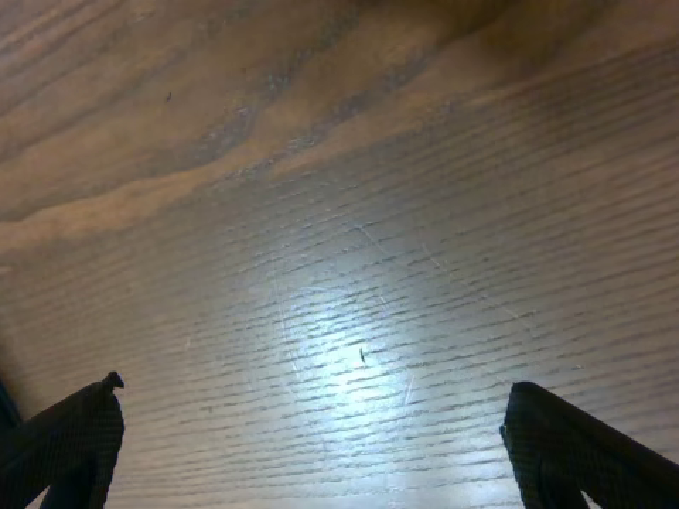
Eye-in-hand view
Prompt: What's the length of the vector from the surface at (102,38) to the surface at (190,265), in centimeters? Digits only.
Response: 9.4

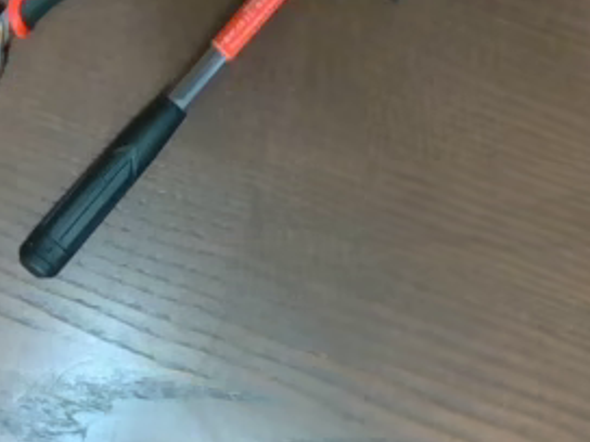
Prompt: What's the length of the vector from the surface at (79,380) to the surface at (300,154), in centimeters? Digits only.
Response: 12.3

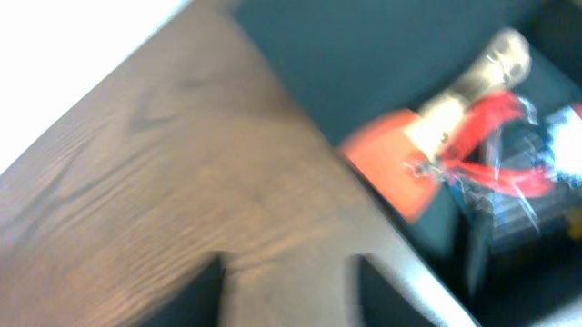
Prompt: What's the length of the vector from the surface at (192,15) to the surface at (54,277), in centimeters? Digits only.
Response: 40.9

